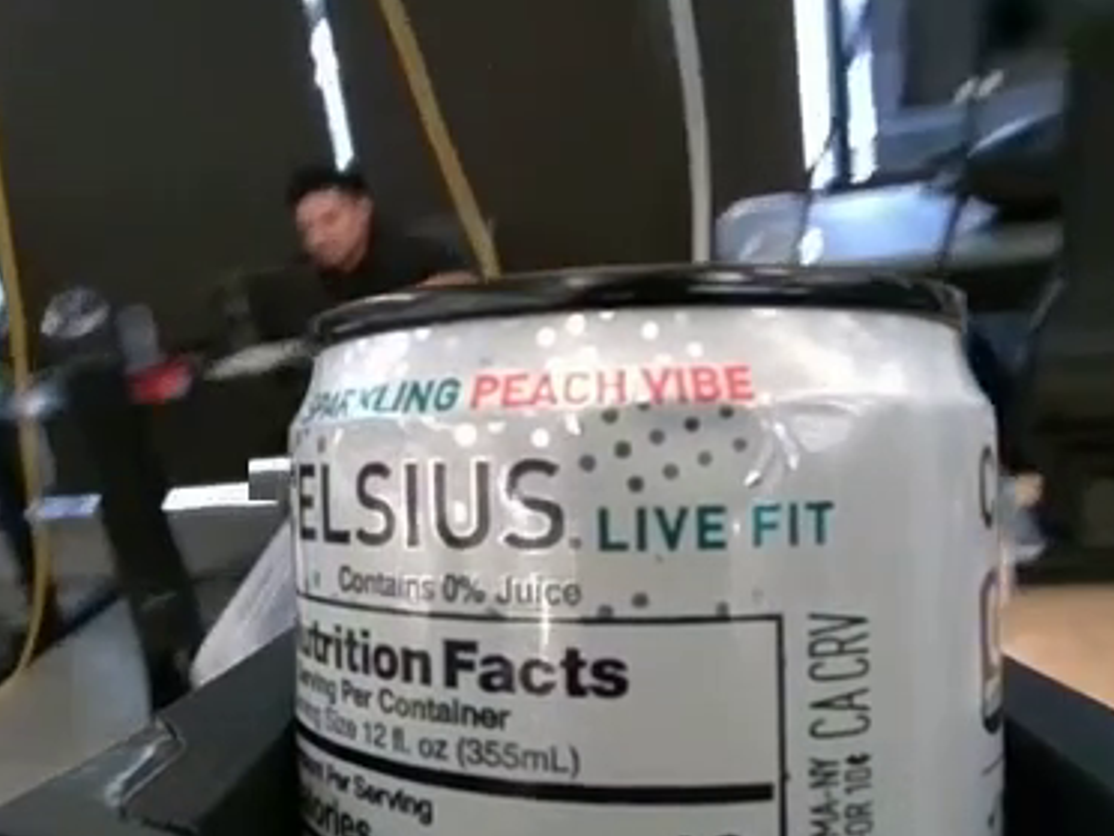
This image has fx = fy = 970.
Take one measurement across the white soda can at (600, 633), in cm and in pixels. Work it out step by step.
Actual size ≈ 5.2 cm
Edge pixels: (297, 633), (998, 633)
Size in pixels = 998 − 297 = 701 px
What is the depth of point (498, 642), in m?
0.064
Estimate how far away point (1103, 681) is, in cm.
47.8
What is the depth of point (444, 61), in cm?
284.9
